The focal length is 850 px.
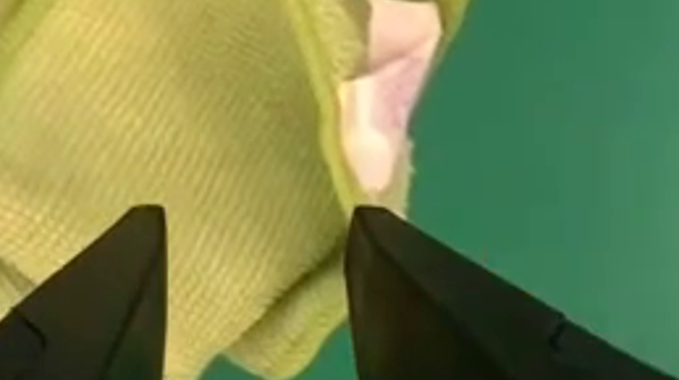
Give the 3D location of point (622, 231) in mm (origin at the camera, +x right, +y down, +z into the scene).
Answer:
(74, 10, 252)

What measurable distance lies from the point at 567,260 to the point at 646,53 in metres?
0.058

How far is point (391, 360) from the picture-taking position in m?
0.090

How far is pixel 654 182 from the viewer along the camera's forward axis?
25.0cm

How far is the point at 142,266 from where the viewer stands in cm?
8.4

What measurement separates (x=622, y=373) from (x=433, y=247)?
27mm

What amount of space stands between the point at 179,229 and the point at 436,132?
0.111 meters

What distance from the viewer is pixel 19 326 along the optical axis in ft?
0.226

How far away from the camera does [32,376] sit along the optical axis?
6.2 cm

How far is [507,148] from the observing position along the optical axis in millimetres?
236

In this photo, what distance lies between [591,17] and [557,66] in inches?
0.60

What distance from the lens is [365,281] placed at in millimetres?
96

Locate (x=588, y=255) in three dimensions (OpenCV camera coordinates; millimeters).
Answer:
(65, 17, 251)

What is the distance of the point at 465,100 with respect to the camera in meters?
0.230
